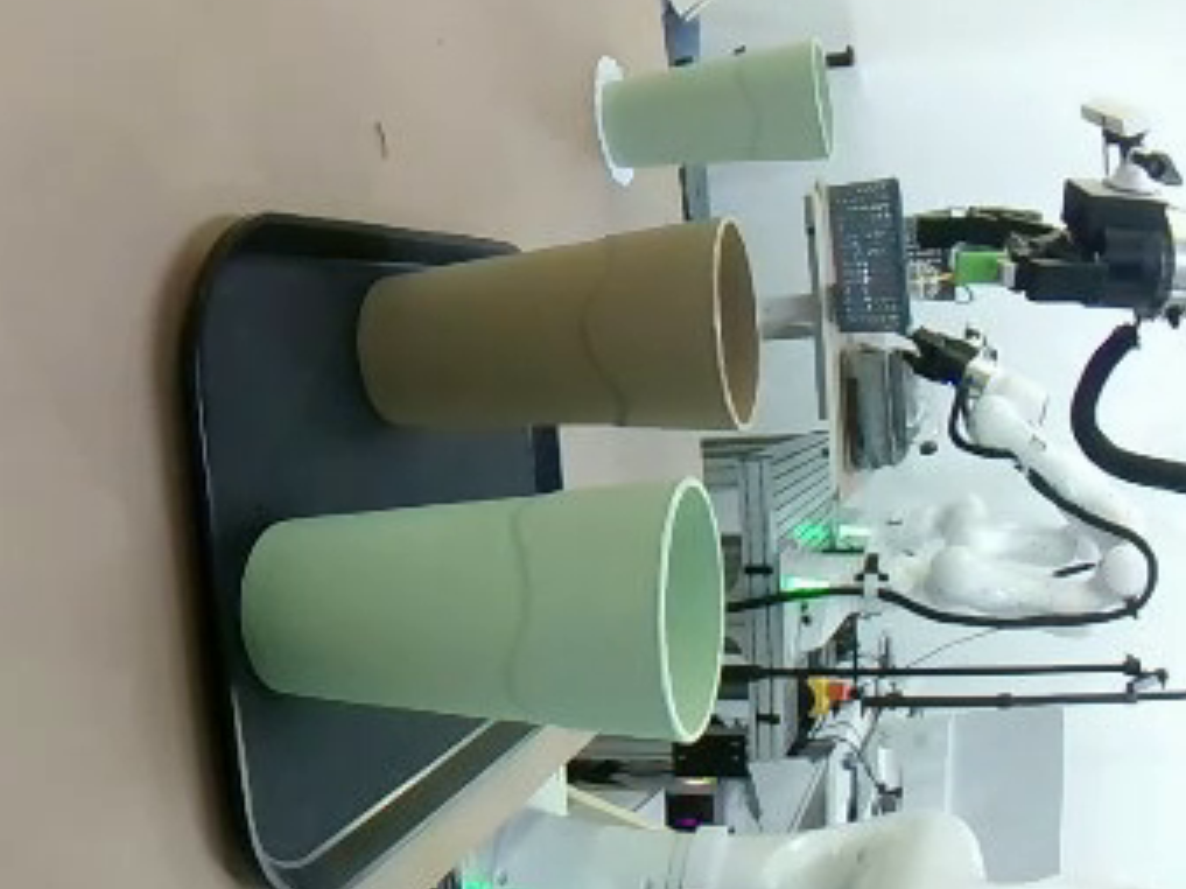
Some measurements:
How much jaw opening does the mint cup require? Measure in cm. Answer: 7.2 centimetres
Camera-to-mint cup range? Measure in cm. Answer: 40.2 centimetres
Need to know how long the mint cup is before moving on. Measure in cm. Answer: 17.4 centimetres
